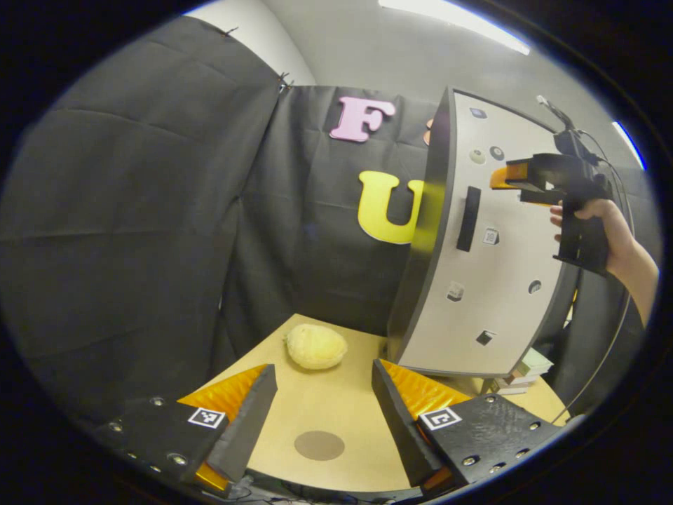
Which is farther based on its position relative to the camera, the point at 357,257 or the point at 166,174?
the point at 357,257

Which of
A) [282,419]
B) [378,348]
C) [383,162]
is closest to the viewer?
[282,419]

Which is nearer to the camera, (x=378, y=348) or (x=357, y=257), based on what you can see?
(x=378, y=348)

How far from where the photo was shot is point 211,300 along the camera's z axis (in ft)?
2.792

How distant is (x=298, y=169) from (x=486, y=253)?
2.740ft

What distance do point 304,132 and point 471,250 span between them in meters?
0.920

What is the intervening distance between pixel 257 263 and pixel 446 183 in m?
0.818

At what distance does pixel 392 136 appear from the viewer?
0.883m

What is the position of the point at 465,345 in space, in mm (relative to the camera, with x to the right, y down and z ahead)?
(321, 256, 442)

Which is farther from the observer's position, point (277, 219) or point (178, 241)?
point (277, 219)

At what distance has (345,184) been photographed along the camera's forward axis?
2.960 ft

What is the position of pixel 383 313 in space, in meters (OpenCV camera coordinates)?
(0.198, 0.287, 0.892)

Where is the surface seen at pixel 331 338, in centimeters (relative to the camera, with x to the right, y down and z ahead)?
(-1.3, 28.5, 61.1)

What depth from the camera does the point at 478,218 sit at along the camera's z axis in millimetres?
402

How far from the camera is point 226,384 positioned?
10.0cm

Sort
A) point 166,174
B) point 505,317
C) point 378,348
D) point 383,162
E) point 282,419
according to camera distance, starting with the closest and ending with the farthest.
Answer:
1. point 282,419
2. point 505,317
3. point 166,174
4. point 378,348
5. point 383,162

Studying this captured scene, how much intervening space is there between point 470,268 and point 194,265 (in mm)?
901

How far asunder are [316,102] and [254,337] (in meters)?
1.382

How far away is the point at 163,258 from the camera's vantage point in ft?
1.979

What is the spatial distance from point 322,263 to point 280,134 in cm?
73.1

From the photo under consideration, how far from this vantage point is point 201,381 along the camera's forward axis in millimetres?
776

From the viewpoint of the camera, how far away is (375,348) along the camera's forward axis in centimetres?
76.4

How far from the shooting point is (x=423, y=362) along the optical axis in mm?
468
